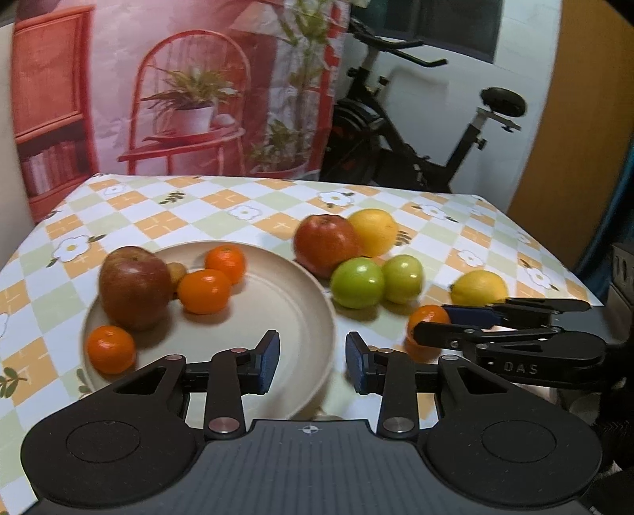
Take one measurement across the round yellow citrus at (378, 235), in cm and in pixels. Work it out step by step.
Actual size ≈ 5.2 cm
Edge pixels: (367, 209), (385, 252)
Apparent size = √((385 - 367)² + (252 - 209)²) = 47 px
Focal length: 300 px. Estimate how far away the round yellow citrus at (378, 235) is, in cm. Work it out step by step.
Distance = focal length · actual size / apparent size = 300 · 5.2 / 47 = 33.2 cm
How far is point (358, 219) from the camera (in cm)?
32.1
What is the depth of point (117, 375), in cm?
16.6
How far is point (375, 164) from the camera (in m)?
1.36
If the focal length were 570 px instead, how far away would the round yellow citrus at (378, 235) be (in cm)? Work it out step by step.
Distance = focal length · actual size / apparent size = 570 · 5.2 / 47 = 63.1 cm
